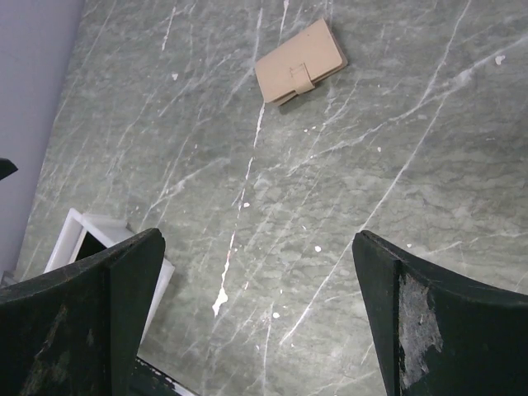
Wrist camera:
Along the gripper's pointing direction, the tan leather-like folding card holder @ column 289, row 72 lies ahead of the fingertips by 29.2 centimeters.
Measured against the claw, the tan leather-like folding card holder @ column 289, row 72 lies right.
